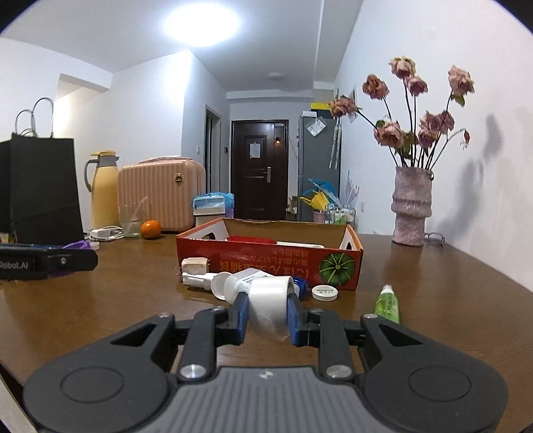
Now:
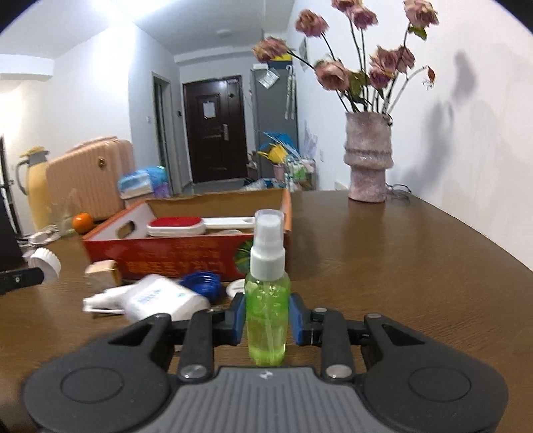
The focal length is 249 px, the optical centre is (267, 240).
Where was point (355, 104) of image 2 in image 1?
[405, 160]
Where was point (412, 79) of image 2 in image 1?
[451, 140]
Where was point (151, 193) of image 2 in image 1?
[223, 215]
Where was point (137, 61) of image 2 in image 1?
[193, 91]
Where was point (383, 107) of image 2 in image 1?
[427, 164]
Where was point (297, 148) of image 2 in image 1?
[338, 197]
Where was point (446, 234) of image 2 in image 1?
[472, 271]
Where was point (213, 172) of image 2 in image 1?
[251, 212]
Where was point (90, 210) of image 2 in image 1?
[159, 219]
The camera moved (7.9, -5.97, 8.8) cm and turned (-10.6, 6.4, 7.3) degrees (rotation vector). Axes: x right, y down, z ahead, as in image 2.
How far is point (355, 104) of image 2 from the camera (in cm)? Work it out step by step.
Same point in image 1: (405, 160)
Lens distortion: too large to triangulate
Estimated depth ≈ 52.7 cm
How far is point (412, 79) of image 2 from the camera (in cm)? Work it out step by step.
Same point in image 1: (451, 140)
Lens distortion: too large to triangulate
Estimated depth ≈ 54.5 cm
